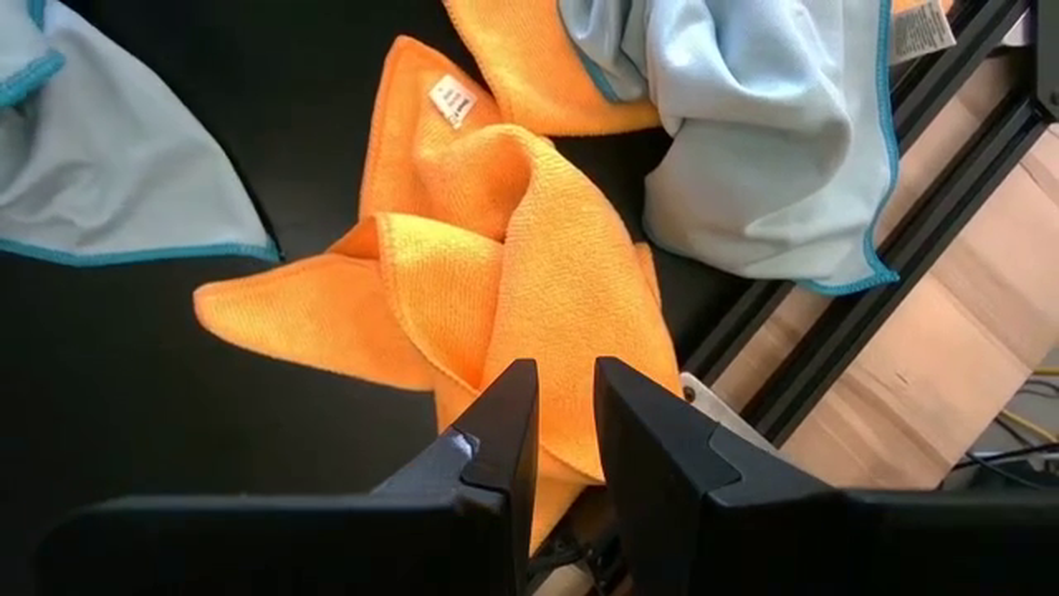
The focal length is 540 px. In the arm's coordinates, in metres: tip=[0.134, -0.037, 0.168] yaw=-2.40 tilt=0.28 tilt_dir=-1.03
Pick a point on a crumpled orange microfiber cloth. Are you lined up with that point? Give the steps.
Crumpled orange microfiber cloth: at (497, 272)
Going straight down, the gripper lands at: (536, 315)
Offset right in the image ≈ -0.017 m
Offset up in the image ≈ 0.018 m
Image right, in the arm's axes = (cos(yaw), sin(yaw)) = (cos(-2.40), sin(-2.40)) = (-0.737, -0.675)
Image up, in the arm's axes = (-sin(yaw), cos(yaw)) = (0.675, -0.737)
Move = offset right × image right + offset up × image up = -0.017 × (-0.737, -0.675) + 0.018 × (0.675, -0.737) = (0.025, -0.002) m
Goal = tip + move = (0.134, -0.037) + (0.025, -0.002) = (0.159, -0.039) m
Length of the move = √(0.025² + (-0.002)²) = 0.025 m
Lined up (within 0.02 m)? 0.025 ≥ 0.02, so no
